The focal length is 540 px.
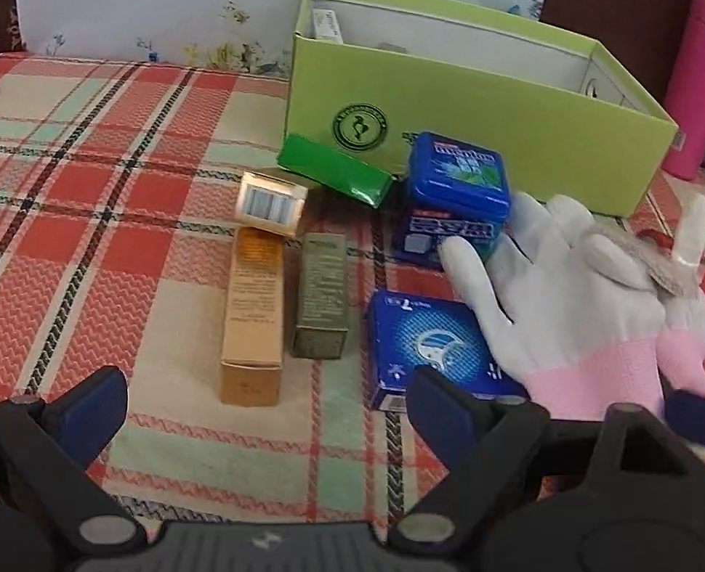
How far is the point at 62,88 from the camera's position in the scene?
1.189ft

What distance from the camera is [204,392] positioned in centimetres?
22.0

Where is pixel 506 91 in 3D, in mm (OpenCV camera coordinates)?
(99, -118, 311)

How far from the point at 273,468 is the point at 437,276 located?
0.148 metres

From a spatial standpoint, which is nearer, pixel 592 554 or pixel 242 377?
pixel 592 554

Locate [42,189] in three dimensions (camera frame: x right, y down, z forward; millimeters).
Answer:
(-184, -56, 280)

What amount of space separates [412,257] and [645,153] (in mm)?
202

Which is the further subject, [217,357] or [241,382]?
[217,357]

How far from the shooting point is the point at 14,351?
206 millimetres

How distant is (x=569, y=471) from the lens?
9.0cm

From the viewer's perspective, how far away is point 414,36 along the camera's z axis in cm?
43.3

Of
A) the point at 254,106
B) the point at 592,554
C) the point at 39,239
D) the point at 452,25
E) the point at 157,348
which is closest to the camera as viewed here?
the point at 592,554

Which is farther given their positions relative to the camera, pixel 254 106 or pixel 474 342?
pixel 254 106

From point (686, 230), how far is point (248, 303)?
0.887 ft

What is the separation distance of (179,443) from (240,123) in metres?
0.249

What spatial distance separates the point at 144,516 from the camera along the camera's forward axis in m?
0.175

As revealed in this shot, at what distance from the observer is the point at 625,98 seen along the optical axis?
391mm

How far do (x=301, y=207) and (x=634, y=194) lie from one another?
0.280 m

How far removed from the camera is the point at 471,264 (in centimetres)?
25.2

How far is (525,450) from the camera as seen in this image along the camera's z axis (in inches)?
3.28

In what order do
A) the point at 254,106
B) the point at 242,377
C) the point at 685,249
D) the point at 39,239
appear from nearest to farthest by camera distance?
1. the point at 242,377
2. the point at 39,239
3. the point at 685,249
4. the point at 254,106

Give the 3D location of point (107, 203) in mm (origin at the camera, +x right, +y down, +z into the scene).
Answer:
(-140, -47, 285)

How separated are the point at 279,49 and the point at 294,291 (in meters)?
0.280
